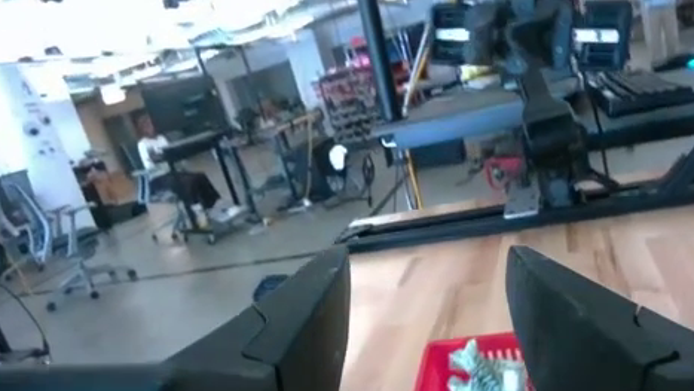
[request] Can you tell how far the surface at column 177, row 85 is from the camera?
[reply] 3.74 metres
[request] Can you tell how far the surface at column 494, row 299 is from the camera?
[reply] 0.53 metres
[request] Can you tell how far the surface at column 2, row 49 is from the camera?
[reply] 4.13 metres
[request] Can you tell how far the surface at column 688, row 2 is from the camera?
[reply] 3.06 metres
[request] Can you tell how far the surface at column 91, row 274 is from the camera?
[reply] 4.21 metres
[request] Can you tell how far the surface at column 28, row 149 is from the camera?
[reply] 4.11 metres
